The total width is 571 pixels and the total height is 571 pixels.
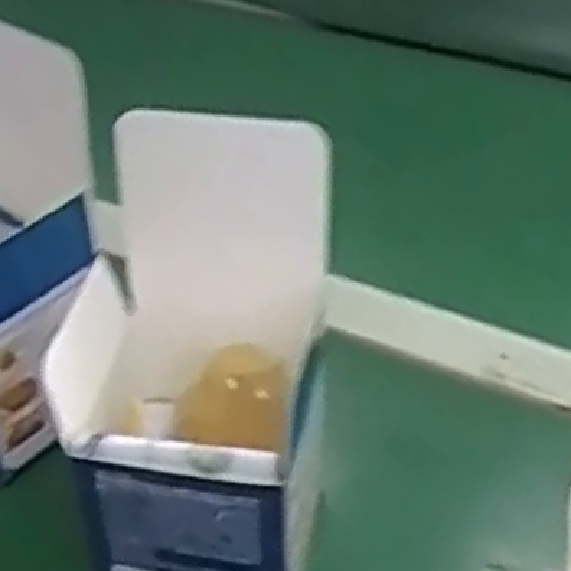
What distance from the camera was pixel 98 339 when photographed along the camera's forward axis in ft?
1.443

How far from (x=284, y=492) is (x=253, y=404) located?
1.67 inches

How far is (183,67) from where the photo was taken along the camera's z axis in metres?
1.030

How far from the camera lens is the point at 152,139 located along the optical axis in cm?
41.6

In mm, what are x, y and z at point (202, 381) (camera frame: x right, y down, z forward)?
(-33, 38, 452)

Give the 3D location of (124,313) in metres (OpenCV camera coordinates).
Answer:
(-0.066, 0.011, 0.466)

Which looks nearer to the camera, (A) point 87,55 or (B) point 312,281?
(B) point 312,281

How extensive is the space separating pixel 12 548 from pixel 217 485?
12.3cm

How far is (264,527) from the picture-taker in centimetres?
41.9

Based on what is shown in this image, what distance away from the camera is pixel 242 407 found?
44.6 cm

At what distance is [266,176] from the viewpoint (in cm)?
40.0

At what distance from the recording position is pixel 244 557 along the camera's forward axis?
1.413 feet

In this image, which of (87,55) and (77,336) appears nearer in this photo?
(77,336)

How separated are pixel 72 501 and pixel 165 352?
0.074m

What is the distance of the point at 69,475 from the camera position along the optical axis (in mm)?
472

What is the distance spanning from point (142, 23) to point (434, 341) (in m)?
0.566

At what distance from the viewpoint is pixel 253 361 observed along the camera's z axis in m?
0.440

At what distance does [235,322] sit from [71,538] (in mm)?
120

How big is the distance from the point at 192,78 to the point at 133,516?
0.658 meters

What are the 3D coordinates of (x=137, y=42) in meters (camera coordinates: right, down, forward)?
(-0.133, -0.217, 1.035)
